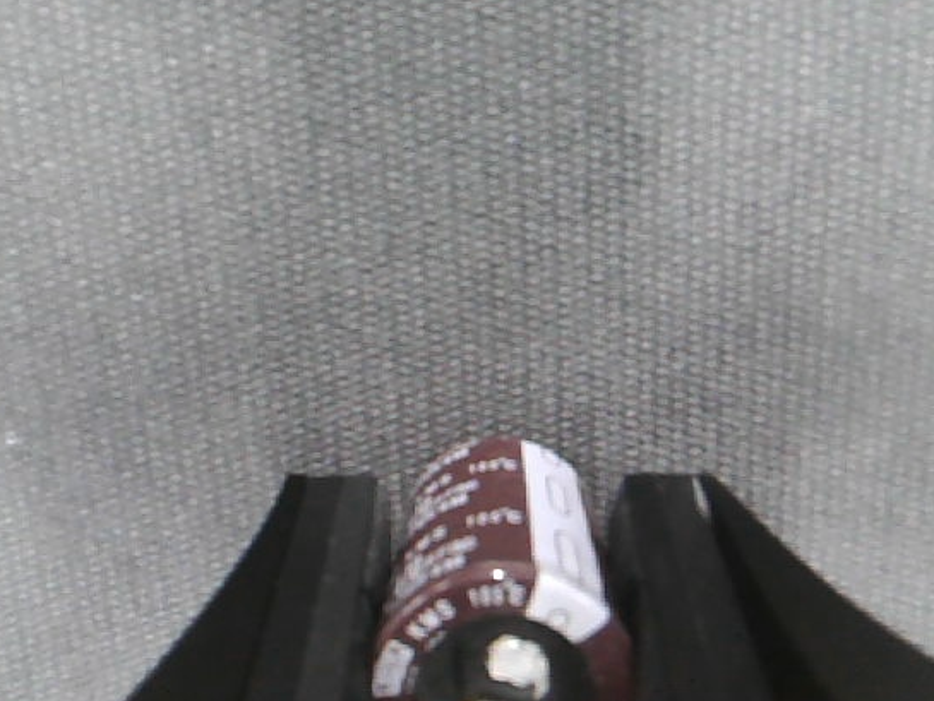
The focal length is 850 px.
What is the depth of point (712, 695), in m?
0.074
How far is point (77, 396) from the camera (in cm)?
12.1
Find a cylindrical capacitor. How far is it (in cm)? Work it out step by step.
Position in the image: (504, 648)
Endpoints: (391, 592), (604, 592)
Size in the image = 604 − 391 = 213 px
Actual size ≈ 2.3 cm
Distance = focal length × actual size / size in the image = 850 × 2.3 / 213 = 9.2 cm
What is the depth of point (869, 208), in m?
0.116
